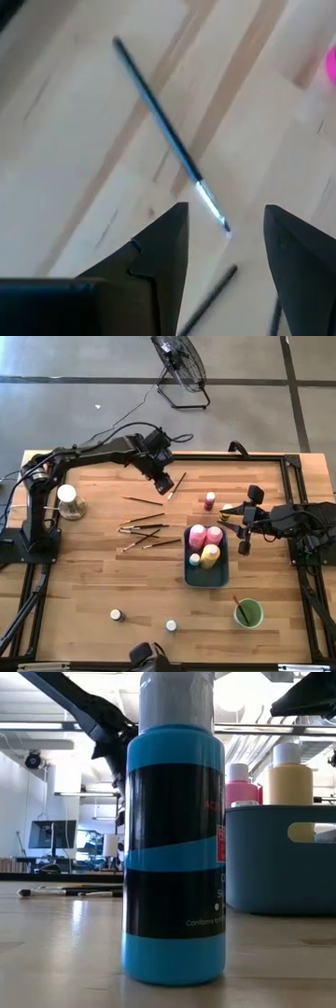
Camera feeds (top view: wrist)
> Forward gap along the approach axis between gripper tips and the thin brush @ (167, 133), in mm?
91 mm
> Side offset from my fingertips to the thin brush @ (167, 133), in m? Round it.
0.03 m to the left
